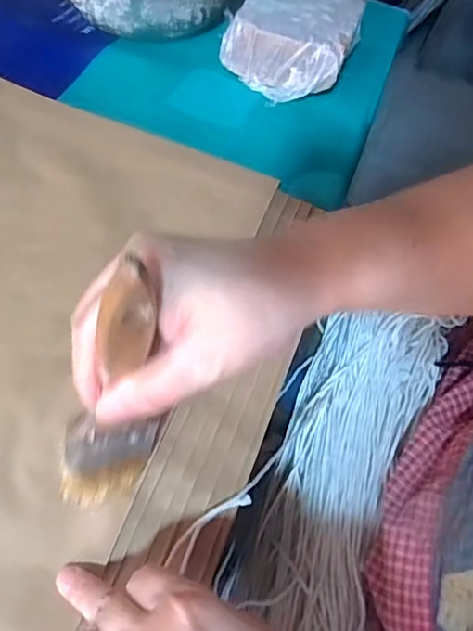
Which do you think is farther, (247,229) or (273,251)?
(247,229)

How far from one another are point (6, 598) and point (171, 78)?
0.458 m

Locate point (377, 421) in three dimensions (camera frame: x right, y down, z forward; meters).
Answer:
(0.106, 0.079, 0.449)

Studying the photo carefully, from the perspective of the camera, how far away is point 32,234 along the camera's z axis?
38.6cm

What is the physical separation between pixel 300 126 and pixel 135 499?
14.80 inches

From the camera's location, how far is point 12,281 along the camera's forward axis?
364 mm

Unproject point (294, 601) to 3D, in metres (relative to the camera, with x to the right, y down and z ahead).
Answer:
(0.036, 0.190, 0.398)

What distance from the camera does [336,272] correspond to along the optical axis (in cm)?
24.5

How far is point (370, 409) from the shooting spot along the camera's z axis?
45.1 centimetres

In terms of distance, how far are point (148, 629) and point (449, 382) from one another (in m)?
0.323

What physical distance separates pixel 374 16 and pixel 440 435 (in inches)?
19.33

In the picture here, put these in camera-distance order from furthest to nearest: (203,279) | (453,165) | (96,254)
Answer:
(453,165) > (96,254) > (203,279)

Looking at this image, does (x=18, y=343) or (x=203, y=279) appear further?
(x=18, y=343)

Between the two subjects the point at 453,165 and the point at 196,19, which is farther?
the point at 453,165

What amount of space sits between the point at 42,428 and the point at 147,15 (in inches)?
16.18

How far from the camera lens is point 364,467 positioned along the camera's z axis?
435mm

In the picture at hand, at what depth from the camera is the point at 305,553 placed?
0.417 meters

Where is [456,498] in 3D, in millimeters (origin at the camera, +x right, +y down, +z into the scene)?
(128, 106, 355)

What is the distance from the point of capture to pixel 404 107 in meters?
1.620

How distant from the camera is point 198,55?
1.787 feet

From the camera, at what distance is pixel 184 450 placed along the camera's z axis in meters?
0.331

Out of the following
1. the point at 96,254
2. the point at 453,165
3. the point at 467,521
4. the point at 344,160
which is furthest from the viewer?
the point at 453,165

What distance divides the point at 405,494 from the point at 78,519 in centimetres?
22.4
